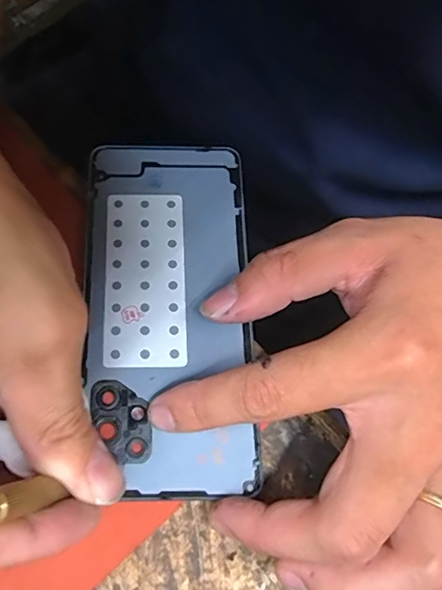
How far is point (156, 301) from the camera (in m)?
0.209
